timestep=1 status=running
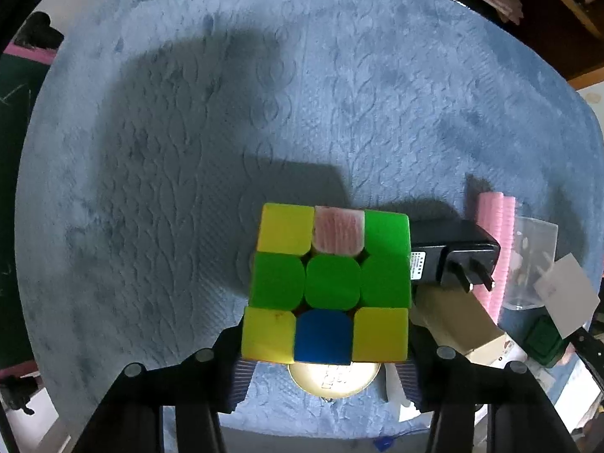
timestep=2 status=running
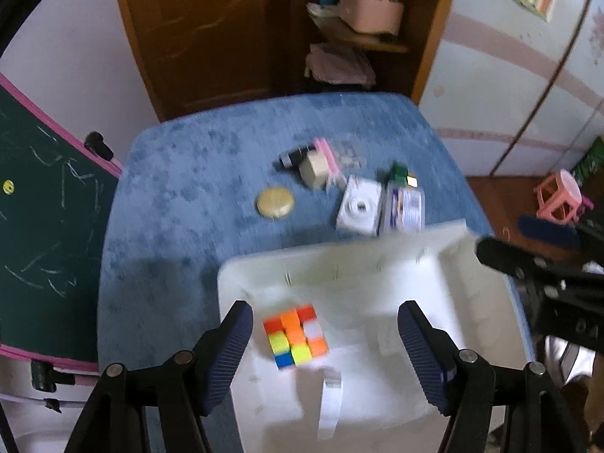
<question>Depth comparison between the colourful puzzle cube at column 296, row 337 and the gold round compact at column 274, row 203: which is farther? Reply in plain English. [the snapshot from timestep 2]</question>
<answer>Between the colourful puzzle cube at column 296, row 337 and the gold round compact at column 274, row 203, the object deeper in the scene is the gold round compact.</answer>
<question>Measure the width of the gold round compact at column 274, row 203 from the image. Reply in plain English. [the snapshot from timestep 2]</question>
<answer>The real width of the gold round compact at column 274, row 203 is roughly 56 mm.</answer>
